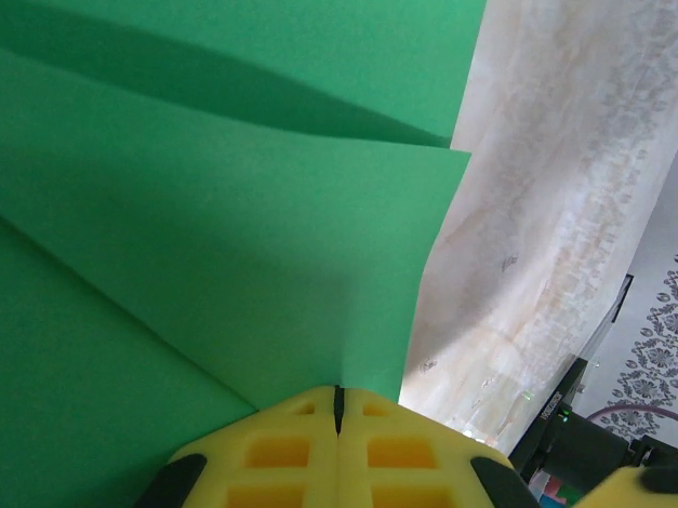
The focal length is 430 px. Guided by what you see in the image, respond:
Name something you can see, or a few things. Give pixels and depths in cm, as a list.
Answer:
- marbled beige desk (536, 155): 13.9 cm

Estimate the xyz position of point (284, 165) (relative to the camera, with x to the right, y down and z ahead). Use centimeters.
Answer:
(-0.8, -1.3, 6.2)

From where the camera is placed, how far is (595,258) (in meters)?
0.302

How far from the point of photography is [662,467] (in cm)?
9.6

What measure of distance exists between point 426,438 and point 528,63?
0.096m

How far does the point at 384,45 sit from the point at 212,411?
2.57 inches

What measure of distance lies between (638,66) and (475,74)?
0.522ft

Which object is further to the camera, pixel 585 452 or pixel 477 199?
pixel 585 452

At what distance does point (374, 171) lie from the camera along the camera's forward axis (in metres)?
0.077

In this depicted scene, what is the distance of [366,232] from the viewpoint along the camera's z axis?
0.081 m

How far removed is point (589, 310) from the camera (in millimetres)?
384

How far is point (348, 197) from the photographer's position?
7.4 centimetres

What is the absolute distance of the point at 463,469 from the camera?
6.1 cm

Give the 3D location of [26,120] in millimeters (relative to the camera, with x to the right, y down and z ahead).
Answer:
(-28, -12, 38)

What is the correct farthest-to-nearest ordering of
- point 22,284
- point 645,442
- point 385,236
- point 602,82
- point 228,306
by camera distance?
1. point 645,442
2. point 602,82
3. point 385,236
4. point 228,306
5. point 22,284

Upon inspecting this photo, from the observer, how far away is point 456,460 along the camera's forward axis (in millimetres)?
63

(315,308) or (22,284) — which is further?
(315,308)

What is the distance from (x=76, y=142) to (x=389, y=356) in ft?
0.275
